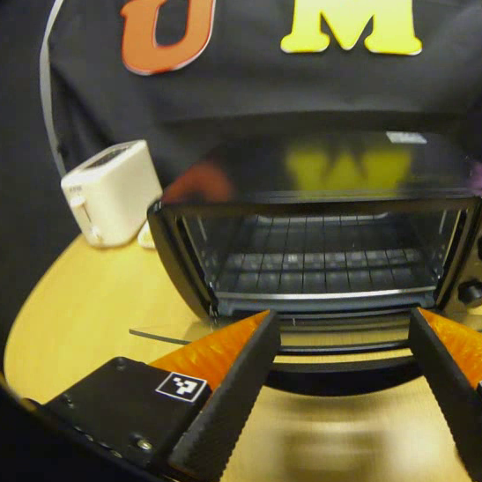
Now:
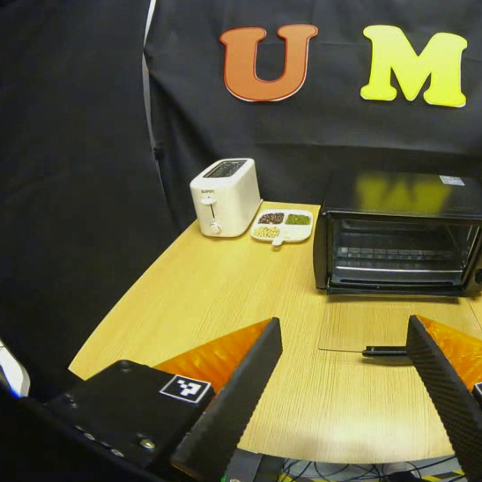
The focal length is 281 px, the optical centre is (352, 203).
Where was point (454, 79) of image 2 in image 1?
[404, 22]
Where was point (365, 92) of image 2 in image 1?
[287, 43]
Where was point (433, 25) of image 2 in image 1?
out of view
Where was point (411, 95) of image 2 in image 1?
[348, 43]
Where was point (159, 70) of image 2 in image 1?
[59, 57]
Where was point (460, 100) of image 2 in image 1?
[414, 46]
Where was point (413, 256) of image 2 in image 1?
[352, 265]
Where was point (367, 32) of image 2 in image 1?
out of view
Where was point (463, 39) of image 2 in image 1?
out of view
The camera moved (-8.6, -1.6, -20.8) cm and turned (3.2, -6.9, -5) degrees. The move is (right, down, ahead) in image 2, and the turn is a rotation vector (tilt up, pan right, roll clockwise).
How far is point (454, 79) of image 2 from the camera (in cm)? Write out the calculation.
In image 1: (404, 22)
Lens distortion: too large to triangulate
Depth ≈ 76.4 cm
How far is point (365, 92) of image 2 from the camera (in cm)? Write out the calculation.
In image 1: (287, 43)
Lens distortion: too large to triangulate
Depth ≈ 78.3 cm
